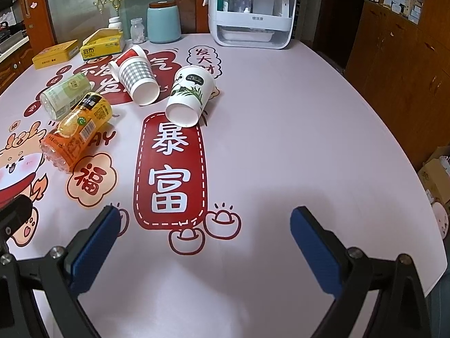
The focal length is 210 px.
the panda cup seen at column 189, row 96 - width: 59 mm
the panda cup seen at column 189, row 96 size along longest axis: 104 mm
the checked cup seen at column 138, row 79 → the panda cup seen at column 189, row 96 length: 111 mm
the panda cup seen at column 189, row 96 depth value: 302 mm
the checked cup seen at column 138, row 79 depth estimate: 340 mm
